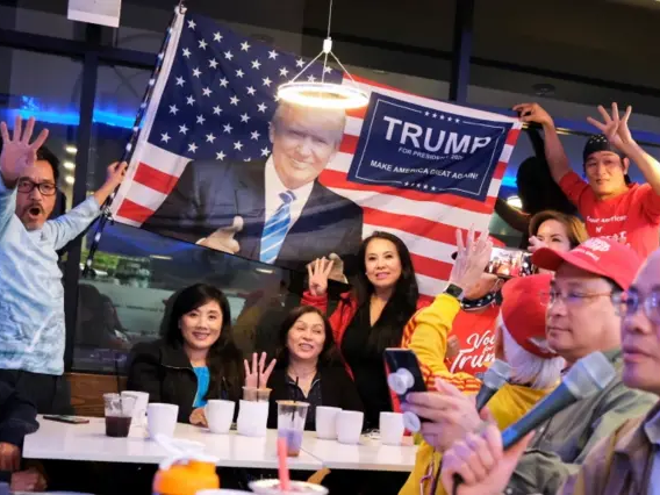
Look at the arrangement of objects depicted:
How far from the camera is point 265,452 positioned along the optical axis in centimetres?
309

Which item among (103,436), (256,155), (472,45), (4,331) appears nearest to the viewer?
(103,436)

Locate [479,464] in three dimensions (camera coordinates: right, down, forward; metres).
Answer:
(0.25, 0.36, 1.41)

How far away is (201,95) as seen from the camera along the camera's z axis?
14.7 feet

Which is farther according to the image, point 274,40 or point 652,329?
point 274,40

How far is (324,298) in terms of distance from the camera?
4.76m

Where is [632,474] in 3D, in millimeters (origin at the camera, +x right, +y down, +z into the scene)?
(546, 410, 1538)

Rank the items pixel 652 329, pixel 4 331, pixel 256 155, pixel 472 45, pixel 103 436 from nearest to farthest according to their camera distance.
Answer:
1. pixel 652 329
2. pixel 103 436
3. pixel 4 331
4. pixel 256 155
5. pixel 472 45

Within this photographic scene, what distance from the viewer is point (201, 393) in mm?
4063

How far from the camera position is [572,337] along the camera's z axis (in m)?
1.94

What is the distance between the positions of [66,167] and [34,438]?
213cm

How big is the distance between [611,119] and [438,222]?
110cm

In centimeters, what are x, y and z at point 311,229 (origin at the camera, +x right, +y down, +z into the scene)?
(-10, -10, 476)

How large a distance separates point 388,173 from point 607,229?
1256 mm

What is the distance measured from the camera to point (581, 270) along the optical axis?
198cm

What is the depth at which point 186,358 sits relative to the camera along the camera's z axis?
13.3ft

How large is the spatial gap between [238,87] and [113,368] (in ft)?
5.59

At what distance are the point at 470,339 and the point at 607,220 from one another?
1.02 m

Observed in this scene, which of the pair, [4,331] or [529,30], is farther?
[529,30]

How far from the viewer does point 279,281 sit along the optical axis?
5.11 metres

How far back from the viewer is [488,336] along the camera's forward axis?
188 inches

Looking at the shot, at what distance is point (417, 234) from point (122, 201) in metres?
1.66

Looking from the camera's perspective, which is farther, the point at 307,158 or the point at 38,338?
the point at 307,158
